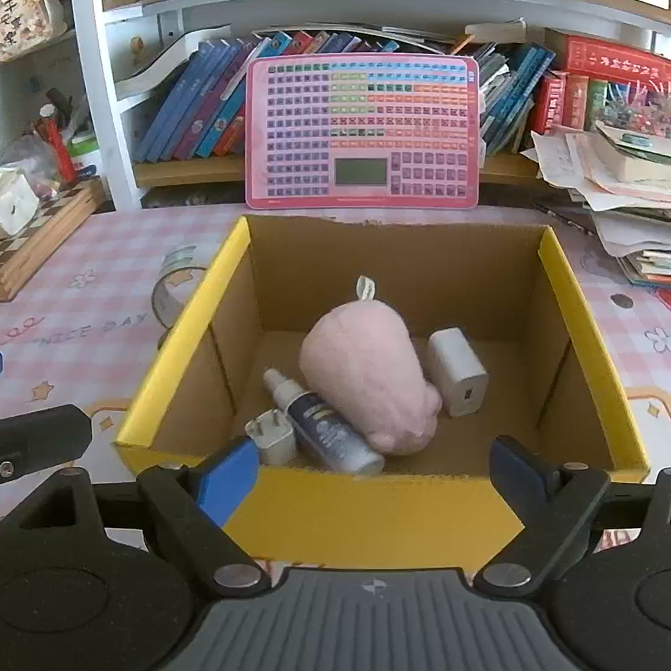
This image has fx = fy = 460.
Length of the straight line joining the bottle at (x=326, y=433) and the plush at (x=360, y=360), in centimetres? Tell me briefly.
Taking depth into account, the bottle at (x=326, y=433) and the plush at (x=360, y=360) are 5.3 centimetres apart.
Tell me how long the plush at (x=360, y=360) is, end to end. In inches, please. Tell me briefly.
Along its longest axis, the plush at (x=360, y=360) measures 4.1 inches.
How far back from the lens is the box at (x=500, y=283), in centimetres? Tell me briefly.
Relative to the camera, the box at (x=500, y=283) sits at a depth of 35.6 centimetres.
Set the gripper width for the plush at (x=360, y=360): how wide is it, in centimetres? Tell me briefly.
Measured across, the plush at (x=360, y=360) comes to 6.5 centimetres.
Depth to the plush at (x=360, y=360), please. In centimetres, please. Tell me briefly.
The z-distance from the camera to the plush at (x=360, y=360) is 28.4 centimetres.
